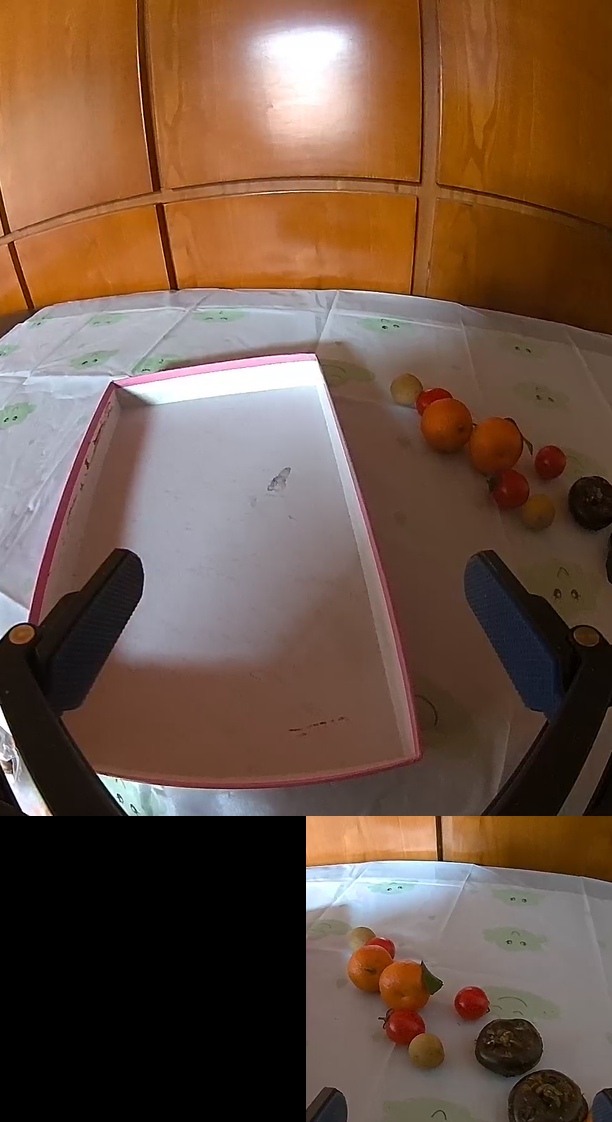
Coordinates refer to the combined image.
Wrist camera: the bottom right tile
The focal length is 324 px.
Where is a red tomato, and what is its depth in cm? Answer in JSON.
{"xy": [404, 1024], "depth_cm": 22.2}
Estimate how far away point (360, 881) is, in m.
0.431
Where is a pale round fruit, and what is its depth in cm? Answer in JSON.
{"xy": [360, 935], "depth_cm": 29.9}
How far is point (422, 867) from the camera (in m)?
0.462
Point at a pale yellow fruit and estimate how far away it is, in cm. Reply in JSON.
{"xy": [425, 1049], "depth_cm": 21.0}
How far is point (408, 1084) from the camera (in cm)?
21.0
